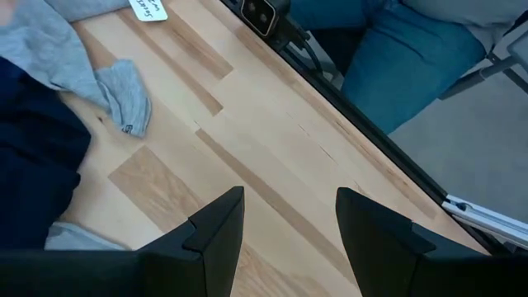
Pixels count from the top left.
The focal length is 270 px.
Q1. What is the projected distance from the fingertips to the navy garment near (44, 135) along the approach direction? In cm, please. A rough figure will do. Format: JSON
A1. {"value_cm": 13}

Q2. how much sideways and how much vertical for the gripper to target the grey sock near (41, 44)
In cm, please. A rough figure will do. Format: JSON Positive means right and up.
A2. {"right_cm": -22, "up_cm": 6}

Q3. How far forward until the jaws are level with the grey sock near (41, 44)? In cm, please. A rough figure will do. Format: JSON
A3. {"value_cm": 17}

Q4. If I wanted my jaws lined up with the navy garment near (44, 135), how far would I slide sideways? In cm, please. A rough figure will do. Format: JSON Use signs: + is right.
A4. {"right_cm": -21}

